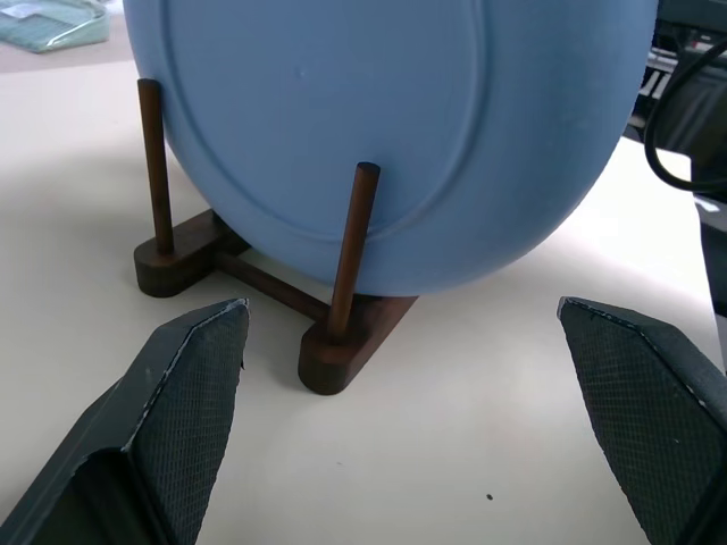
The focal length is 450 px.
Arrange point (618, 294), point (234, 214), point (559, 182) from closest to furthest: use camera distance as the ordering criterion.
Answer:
point (559, 182)
point (234, 214)
point (618, 294)

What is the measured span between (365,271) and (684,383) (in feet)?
0.410

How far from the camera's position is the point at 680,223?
0.426 m

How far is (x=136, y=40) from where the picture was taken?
0.570ft

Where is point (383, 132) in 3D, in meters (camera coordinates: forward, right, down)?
(0.142, 0.007, -0.045)

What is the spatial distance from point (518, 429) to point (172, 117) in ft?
0.653

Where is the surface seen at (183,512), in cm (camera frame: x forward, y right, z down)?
(6.7, -2.7, 3.6)

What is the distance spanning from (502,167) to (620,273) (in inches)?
9.62

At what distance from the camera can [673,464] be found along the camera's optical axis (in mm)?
66

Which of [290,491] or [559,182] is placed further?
[290,491]

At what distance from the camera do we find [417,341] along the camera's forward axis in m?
0.230

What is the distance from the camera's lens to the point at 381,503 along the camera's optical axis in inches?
6.29

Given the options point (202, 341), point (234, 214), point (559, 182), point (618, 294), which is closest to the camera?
point (202, 341)

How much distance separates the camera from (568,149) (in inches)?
5.06

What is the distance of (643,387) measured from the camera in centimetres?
7.3

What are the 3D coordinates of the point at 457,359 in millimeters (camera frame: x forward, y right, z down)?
(225, 47, 42)

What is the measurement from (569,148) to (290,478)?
0.143 meters

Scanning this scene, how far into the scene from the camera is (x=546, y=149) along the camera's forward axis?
0.128m

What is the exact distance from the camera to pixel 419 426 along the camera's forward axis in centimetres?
18.9

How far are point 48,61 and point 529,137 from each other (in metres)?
0.533

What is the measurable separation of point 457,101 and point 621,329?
7.8cm

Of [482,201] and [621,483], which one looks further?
[482,201]

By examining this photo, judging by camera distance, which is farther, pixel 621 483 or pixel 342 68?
pixel 342 68
